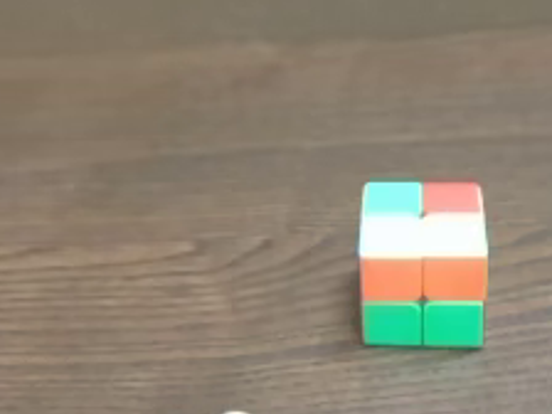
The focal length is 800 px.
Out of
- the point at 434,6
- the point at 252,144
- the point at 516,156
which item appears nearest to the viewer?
the point at 516,156

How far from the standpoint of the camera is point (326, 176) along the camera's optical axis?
1.465 feet

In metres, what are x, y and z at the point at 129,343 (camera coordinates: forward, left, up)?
(0.353, 0.062, -0.058)

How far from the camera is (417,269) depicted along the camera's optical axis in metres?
0.309

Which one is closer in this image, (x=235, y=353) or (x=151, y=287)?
(x=235, y=353)

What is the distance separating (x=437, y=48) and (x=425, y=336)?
300 mm

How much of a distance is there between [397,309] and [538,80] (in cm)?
26.2

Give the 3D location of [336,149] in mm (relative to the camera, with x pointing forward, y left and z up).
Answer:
(468, -36, 34)

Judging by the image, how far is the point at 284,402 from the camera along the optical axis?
1.042 ft

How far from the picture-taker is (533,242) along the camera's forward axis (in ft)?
1.252

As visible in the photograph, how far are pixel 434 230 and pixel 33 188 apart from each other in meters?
0.253

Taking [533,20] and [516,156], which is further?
[533,20]

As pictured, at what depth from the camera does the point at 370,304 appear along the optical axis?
32.3cm

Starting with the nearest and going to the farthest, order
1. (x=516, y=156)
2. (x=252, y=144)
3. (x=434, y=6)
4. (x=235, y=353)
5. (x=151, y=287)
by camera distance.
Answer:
(x=235, y=353), (x=151, y=287), (x=516, y=156), (x=252, y=144), (x=434, y=6)

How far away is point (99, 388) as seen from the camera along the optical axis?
1.098 feet

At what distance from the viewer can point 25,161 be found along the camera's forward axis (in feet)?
1.612

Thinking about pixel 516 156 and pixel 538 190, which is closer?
pixel 538 190

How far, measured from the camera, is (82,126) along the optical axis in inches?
20.50

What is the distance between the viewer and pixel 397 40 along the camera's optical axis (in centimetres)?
58.6

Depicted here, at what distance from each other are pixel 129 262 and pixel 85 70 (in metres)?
0.242

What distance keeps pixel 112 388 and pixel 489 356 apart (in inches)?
6.02

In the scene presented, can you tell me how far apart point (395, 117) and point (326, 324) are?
187mm

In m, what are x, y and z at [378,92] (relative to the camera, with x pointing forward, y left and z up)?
(0.521, -0.068, 0.076)
